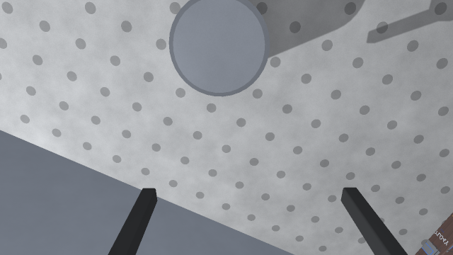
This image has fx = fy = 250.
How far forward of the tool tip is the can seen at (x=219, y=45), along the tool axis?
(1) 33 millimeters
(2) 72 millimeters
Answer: 2
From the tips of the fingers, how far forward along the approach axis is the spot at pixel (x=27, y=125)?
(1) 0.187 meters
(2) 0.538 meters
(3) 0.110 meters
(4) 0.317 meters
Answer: 1
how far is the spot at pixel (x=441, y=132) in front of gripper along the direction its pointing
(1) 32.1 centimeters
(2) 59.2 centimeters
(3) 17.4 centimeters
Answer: 3
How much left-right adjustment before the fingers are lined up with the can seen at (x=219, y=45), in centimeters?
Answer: 1.9 centimeters to the left.
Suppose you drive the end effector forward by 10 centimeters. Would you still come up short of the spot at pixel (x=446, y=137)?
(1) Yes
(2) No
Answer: 1
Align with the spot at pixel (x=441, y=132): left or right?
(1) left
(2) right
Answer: 2
